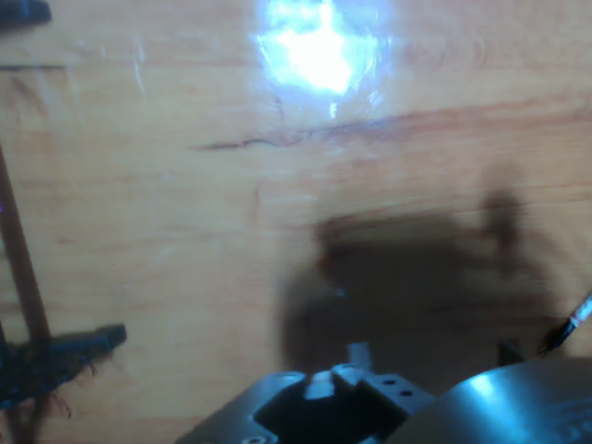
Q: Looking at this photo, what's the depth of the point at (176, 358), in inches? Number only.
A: 17.5
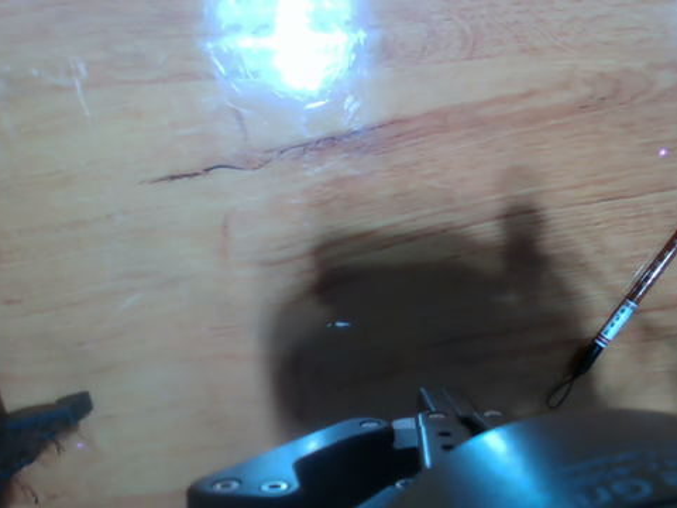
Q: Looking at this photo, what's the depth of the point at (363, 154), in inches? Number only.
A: 16.0
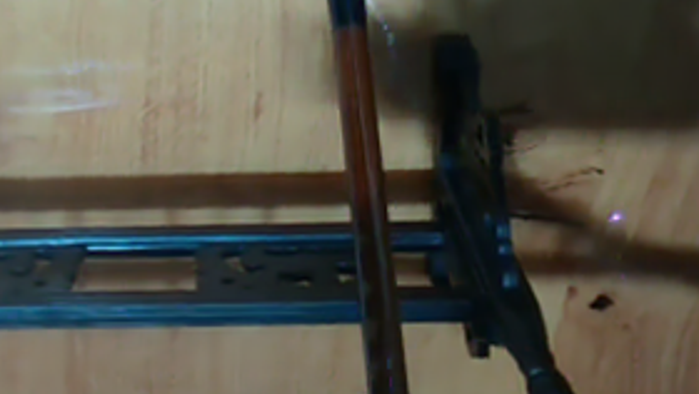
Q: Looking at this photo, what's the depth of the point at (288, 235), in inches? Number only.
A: 15.8
